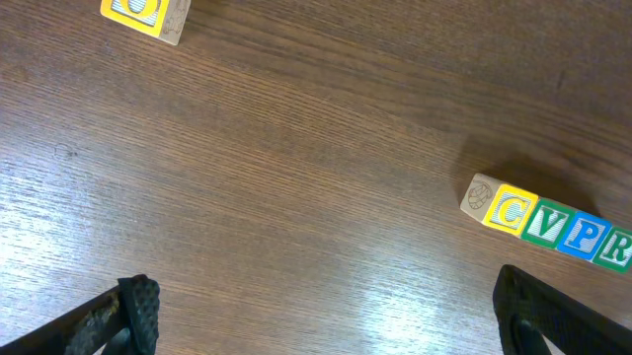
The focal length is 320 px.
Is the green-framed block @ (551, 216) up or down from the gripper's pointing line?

down

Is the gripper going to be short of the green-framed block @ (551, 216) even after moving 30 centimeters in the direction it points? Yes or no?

no

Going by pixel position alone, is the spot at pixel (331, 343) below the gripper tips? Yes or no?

yes

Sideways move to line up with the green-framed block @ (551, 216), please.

right 15.6 centimeters

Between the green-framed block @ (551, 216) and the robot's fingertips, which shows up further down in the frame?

the robot's fingertips

